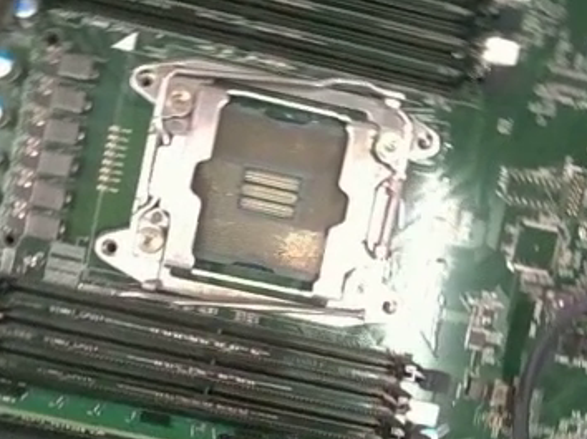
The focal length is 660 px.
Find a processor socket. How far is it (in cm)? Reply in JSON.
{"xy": [271, 186], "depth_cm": 21.2}
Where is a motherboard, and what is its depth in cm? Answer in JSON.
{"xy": [189, 166], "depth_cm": 20.6}
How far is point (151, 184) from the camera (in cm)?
20.9
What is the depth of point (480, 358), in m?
0.220
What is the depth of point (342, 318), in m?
0.216
